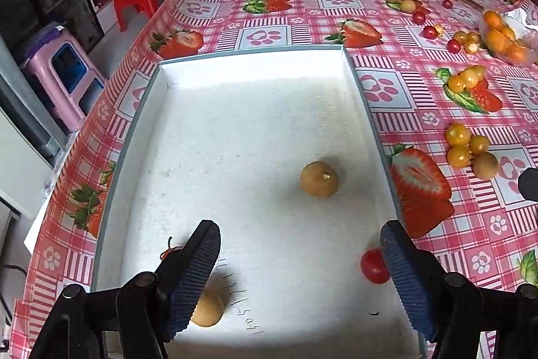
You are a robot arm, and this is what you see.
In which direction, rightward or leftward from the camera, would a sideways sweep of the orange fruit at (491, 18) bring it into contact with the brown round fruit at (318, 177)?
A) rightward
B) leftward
B)
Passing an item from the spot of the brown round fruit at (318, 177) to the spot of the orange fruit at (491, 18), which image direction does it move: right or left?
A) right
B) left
A)
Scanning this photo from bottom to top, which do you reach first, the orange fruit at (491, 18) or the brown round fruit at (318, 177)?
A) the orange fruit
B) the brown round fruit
B)
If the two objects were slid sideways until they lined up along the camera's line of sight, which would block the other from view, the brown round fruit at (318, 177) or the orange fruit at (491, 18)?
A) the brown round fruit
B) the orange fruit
A)
